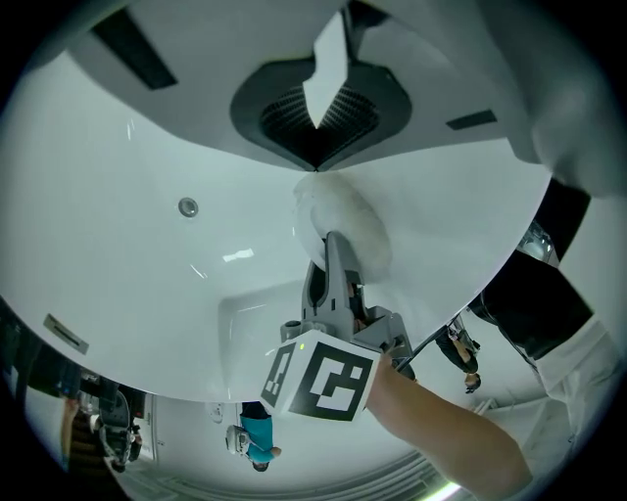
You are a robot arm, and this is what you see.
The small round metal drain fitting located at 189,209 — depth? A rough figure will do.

The camera is 367 mm from the small round metal drain fitting located at 189,209.

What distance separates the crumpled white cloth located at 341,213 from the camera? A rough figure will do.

About 185 mm from the camera.

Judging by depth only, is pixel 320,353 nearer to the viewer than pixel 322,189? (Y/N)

Y

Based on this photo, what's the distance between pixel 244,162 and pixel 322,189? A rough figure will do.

Roughly 294 mm.

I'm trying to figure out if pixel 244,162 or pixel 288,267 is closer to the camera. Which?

Pixel 244,162 sits closer.

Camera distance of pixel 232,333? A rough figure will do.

Close to 583 mm.

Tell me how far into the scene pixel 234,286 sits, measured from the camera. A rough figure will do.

Roughly 589 mm.

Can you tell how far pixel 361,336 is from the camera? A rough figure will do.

112 mm, roughly.

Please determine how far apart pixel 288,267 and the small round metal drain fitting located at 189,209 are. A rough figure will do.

Roughly 417 mm in a straight line.

